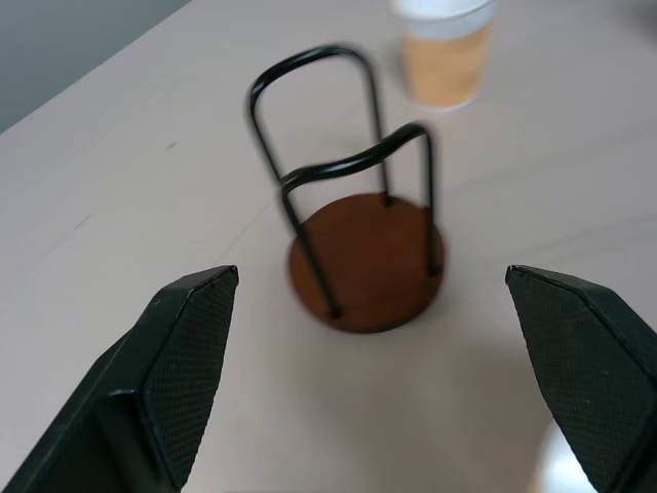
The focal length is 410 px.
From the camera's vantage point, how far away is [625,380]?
0.06 meters

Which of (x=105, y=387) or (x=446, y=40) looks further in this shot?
(x=446, y=40)

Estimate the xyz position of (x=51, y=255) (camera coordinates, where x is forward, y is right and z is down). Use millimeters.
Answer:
(345, -239, 6)

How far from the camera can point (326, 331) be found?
0.23 metres

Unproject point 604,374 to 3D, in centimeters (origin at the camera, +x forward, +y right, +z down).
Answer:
(6.8, 4.7, 2.2)

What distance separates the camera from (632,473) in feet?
0.20

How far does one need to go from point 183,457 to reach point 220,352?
2.4 cm

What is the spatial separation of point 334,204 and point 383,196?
0.117 feet

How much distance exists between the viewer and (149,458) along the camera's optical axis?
64 mm

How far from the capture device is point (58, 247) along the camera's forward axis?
349 millimetres

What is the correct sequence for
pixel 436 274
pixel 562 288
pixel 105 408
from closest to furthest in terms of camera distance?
1. pixel 105 408
2. pixel 562 288
3. pixel 436 274

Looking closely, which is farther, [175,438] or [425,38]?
[425,38]

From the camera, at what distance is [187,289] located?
78 millimetres

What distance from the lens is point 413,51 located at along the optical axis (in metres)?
0.31

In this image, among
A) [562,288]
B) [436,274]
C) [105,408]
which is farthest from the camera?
[436,274]

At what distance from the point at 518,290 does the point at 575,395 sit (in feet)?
0.10

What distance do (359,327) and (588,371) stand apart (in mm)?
156

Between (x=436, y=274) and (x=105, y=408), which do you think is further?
(x=436, y=274)

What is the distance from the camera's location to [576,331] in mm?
76

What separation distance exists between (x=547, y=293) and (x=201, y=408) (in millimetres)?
75

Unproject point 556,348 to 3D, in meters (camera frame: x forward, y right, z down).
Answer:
(0.082, 0.047, 0.021)

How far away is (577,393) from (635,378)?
15mm

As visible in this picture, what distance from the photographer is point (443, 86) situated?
1.049ft
